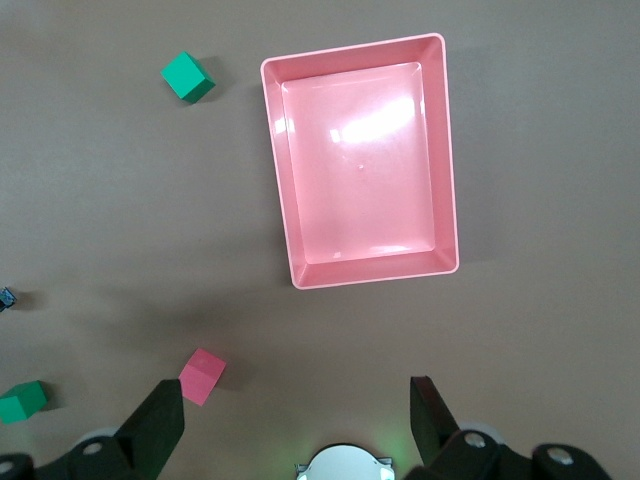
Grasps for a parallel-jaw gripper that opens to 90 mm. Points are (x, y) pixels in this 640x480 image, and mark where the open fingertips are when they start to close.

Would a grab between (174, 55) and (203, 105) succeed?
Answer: Yes

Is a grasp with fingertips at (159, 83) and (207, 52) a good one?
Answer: Yes

